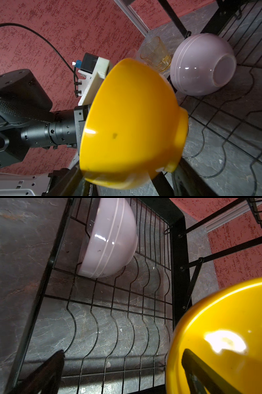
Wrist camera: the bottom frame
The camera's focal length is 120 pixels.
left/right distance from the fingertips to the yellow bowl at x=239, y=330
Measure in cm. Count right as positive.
10.5
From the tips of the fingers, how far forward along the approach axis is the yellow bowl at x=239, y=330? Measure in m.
0.017
